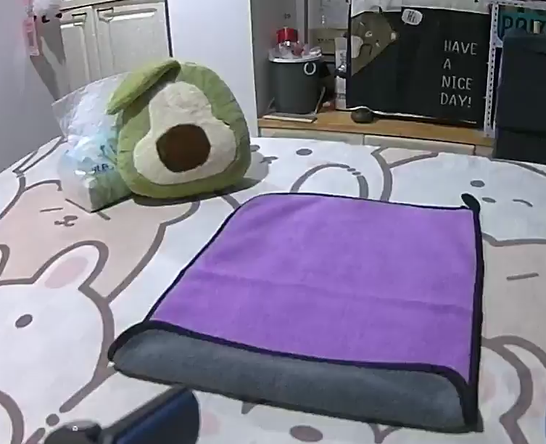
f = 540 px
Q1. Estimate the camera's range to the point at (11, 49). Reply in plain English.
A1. The depth is 116.4cm.

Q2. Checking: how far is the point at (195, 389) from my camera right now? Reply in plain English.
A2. Roughly 40.1cm.

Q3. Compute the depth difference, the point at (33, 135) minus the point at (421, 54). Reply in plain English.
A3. I'd say -81.8cm.

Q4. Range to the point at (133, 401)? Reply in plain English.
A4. Close to 39.8cm.

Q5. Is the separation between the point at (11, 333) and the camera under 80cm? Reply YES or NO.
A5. YES.

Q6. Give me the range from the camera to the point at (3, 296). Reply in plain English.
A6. 54.2cm or so.

